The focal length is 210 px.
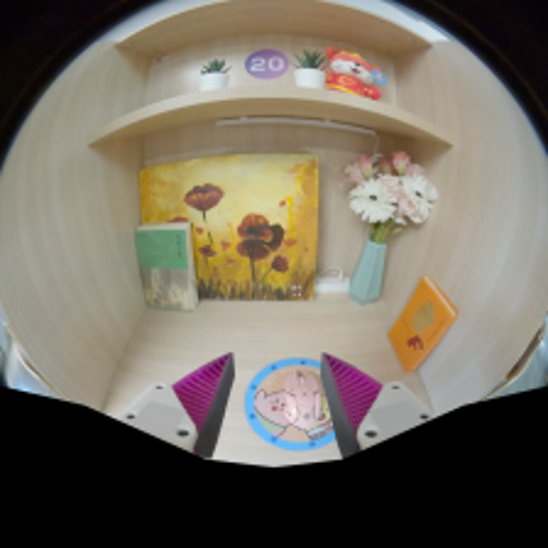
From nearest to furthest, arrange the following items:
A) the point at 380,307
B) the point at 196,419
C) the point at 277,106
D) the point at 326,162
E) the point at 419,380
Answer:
the point at 196,419
the point at 277,106
the point at 419,380
the point at 326,162
the point at 380,307

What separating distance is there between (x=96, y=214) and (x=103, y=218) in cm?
2.9

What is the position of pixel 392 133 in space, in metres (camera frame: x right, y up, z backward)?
(0.301, 0.356, -0.390)

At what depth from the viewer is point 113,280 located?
1.361 feet

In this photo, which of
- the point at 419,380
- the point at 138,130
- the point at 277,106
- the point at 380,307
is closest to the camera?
the point at 277,106

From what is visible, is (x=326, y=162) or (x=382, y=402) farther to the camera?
(x=326, y=162)

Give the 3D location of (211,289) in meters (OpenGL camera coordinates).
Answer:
(-0.181, -0.048, -0.599)

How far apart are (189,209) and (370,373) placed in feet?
1.963

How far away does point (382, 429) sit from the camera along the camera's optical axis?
0.195ft

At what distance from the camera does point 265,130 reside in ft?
1.514

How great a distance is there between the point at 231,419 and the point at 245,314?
11.65 inches

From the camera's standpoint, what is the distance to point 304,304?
0.608 m

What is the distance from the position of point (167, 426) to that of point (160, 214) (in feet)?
1.898

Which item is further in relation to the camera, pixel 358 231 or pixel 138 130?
pixel 358 231

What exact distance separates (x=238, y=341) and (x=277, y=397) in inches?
6.86

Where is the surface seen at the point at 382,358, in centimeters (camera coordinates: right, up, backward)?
(26.2, -20.5, -43.9)

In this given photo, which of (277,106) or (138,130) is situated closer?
(277,106)

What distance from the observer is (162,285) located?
21.53 inches

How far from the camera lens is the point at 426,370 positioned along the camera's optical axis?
35.8 centimetres

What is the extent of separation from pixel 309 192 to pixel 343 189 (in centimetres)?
12.6

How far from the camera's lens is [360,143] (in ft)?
1.548

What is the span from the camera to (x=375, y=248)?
19.52 inches

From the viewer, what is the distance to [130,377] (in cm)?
36.8
